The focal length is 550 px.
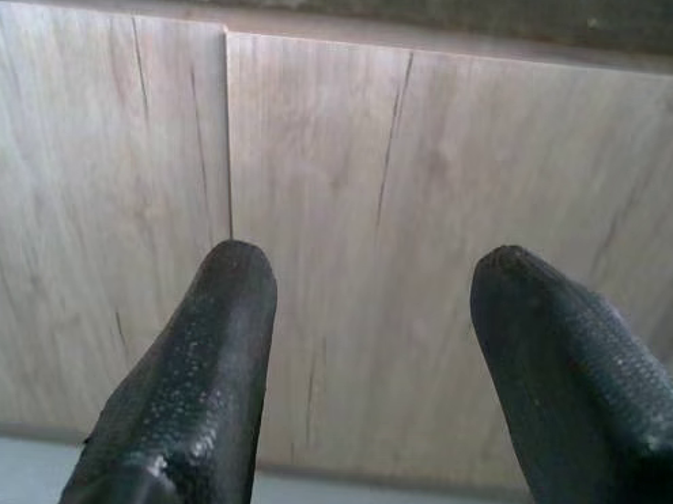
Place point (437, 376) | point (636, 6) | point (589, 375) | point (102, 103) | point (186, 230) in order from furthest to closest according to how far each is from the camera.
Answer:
point (437, 376) > point (186, 230) > point (102, 103) > point (636, 6) > point (589, 375)

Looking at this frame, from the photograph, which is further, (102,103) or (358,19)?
(102,103)

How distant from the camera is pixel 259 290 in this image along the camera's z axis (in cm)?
8.5

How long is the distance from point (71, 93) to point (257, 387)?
0.508 m

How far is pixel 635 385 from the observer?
63 millimetres

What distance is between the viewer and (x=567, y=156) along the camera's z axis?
48.2 centimetres

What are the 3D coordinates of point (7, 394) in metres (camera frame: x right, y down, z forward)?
(-0.508, 0.220, 0.855)

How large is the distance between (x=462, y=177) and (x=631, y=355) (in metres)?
0.455

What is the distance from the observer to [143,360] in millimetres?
71

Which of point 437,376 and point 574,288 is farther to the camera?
point 437,376

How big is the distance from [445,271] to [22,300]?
528 millimetres

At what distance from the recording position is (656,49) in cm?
41.7

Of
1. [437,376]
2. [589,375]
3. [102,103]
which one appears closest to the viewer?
[589,375]

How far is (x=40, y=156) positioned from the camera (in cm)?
54.6

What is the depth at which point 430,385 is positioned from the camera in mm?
718

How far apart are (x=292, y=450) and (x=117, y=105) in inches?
23.32

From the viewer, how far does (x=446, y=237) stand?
554 millimetres

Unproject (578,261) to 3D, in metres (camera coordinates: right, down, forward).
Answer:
(0.242, 0.009, 0.559)

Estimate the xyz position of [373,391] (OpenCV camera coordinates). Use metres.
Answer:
(0.048, 0.183, 0.741)

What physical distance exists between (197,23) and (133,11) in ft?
0.177

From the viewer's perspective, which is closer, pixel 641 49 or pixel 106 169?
pixel 641 49

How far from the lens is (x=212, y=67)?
46.2 cm

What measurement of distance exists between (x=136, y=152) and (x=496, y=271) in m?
0.497
